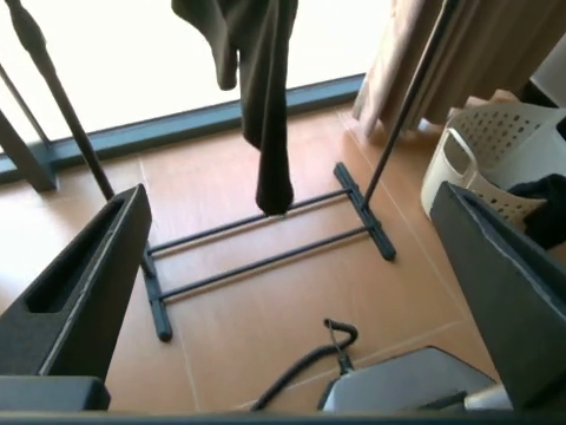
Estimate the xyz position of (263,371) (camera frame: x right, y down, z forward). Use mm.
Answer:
(-58, 456, 1097)

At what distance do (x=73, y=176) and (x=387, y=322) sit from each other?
1262 millimetres

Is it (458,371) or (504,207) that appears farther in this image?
(504,207)

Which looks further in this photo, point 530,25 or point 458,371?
point 530,25

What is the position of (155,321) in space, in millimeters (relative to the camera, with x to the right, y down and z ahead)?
(-393, 334, 1154)

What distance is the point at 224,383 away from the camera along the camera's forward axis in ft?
3.53

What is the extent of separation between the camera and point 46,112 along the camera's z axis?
1399mm

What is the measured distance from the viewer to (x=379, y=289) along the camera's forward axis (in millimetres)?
1253

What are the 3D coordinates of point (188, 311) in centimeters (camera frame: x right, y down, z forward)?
(-29.9, 30.9, 118.7)

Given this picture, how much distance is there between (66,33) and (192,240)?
790 millimetres

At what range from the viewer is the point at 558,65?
163.4cm

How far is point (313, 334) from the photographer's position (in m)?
1.16

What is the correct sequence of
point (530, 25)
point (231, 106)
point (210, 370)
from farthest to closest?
point (231, 106), point (530, 25), point (210, 370)

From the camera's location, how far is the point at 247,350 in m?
1.13

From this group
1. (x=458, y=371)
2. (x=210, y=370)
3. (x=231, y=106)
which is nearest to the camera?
(x=458, y=371)

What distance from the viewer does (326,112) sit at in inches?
66.68

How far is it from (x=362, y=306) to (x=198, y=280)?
531mm

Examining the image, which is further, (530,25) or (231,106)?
(231,106)

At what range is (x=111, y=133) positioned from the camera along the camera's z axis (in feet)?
4.92

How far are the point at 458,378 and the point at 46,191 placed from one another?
147.4 centimetres

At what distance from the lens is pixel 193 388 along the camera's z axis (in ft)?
3.51

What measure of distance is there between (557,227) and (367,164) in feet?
2.17

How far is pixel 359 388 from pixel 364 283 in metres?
0.45
